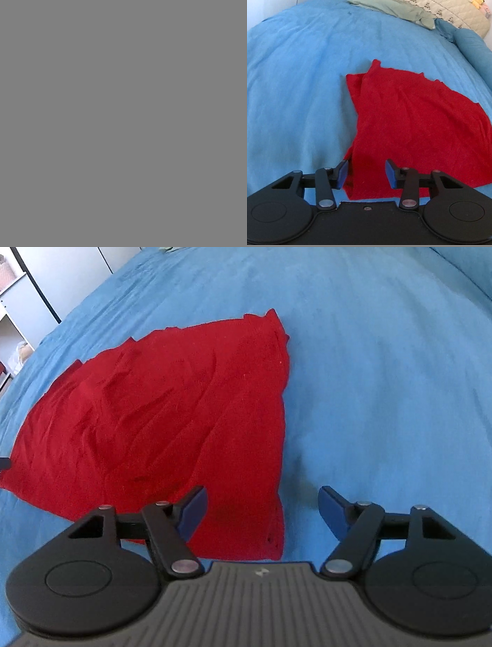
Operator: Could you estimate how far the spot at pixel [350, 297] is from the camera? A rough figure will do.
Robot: around 271 mm
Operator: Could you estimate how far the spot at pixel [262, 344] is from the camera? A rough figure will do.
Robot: around 227 mm
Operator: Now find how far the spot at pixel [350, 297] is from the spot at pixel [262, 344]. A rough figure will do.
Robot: around 158 mm
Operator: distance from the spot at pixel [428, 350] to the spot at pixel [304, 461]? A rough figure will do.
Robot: around 161 mm
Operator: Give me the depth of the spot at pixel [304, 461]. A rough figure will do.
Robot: around 184 mm
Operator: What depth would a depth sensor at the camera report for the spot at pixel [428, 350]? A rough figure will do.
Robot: around 185 mm
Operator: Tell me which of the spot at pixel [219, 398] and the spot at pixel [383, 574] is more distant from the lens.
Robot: the spot at pixel [219, 398]
